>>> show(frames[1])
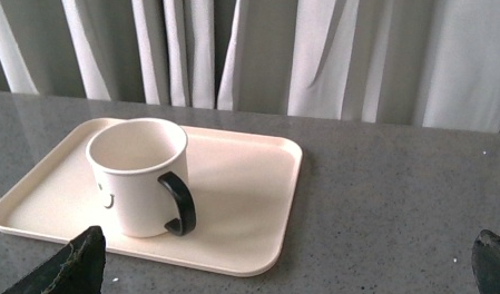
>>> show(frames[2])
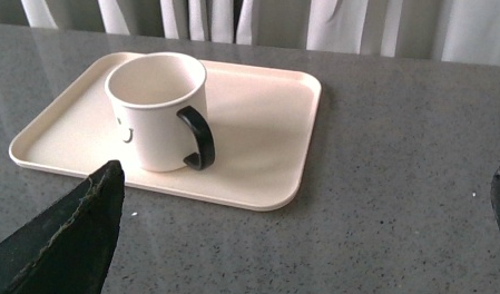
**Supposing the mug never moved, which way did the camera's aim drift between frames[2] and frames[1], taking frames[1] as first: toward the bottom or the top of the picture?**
the bottom

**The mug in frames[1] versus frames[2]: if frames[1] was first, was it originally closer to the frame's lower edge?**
yes

